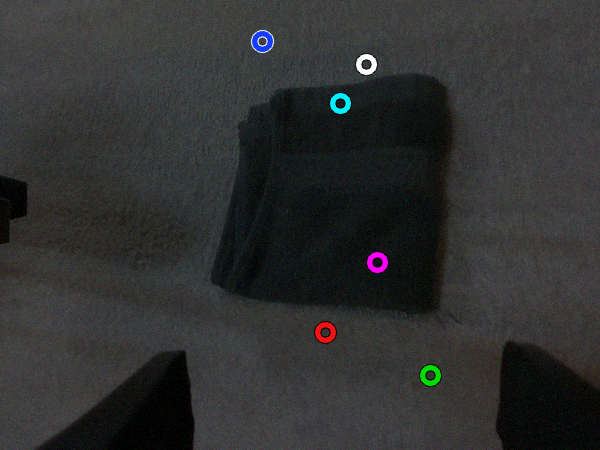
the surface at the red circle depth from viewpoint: 39.2cm
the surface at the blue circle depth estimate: 49.4cm
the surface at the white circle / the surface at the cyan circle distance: 3.9cm
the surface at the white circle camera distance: 44.5cm
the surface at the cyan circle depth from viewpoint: 43.6cm
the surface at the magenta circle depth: 38.6cm
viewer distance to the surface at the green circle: 35.7cm
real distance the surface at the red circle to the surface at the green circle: 7.6cm
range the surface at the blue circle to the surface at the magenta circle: 23.1cm
